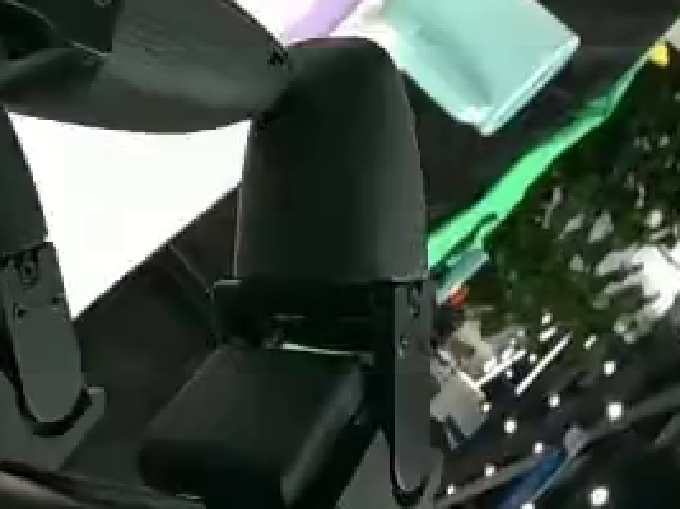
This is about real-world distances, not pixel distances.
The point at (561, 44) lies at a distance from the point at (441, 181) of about 0.477 m.
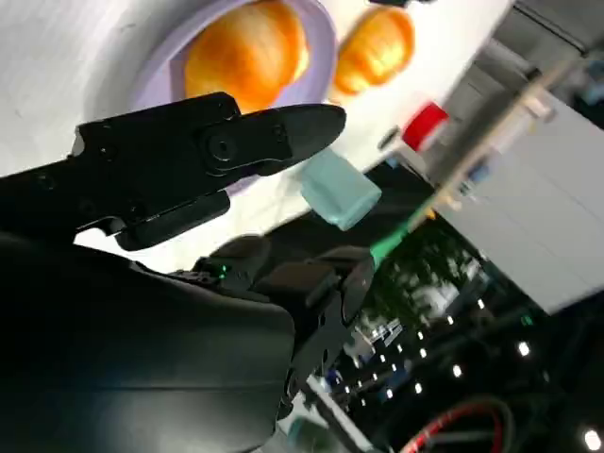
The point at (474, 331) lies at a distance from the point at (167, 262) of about 4.062 m.
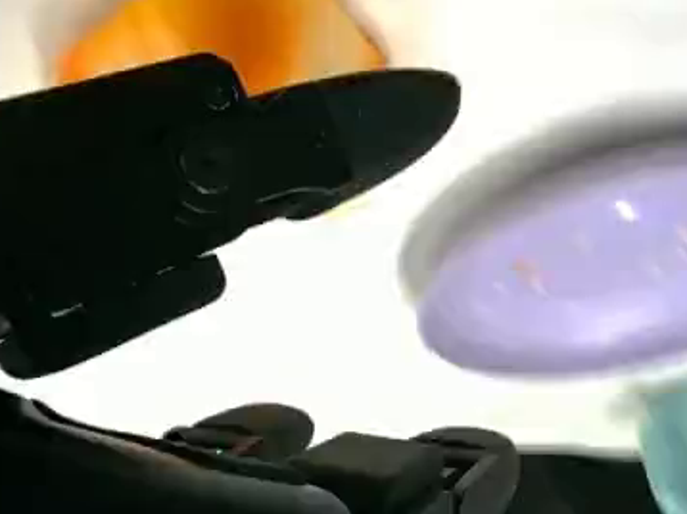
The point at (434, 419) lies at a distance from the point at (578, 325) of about 0.170 m.
